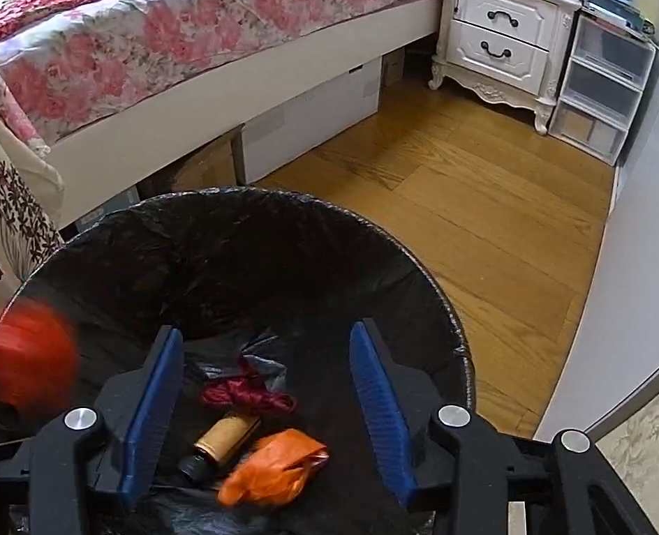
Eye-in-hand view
farther item, the surface at (9, 68) vs the surface at (350, 63): surface at (350, 63)
real distance the surface at (9, 68) to the surface at (350, 63) (mm): 972
camera depth of the surface at (218, 423) (mm): 270
the surface at (555, 40) camera range (mm): 1248
distance from camera to the surface at (435, 88) (mm): 1689
sensor-to-surface at (210, 425) distance (mm): 272
